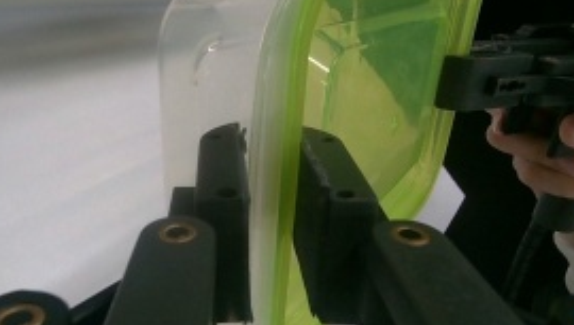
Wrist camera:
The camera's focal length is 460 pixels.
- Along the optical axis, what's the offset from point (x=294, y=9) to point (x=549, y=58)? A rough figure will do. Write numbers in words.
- Twelve centimetres.
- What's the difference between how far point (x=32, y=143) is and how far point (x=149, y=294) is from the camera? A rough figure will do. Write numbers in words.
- Sixteen centimetres.
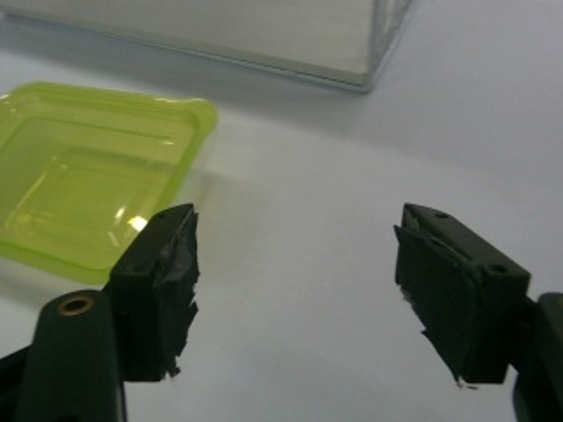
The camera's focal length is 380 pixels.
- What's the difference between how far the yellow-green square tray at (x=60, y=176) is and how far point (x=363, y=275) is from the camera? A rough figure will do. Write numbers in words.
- Six centimetres.
